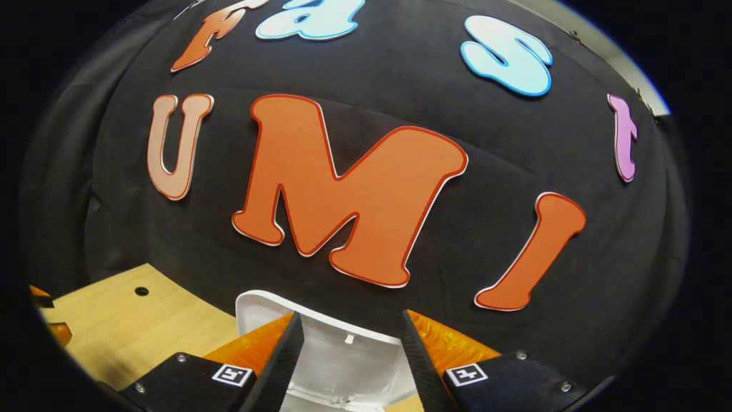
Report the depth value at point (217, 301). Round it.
Around 19 in.
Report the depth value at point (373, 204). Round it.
Around 14 in.
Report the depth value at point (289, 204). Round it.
Around 14 in.
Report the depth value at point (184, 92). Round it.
Around 13 in.
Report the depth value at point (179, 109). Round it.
Around 13 in.
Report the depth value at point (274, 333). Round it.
Around 4 in.
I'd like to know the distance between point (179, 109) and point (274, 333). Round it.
Around 22 in.
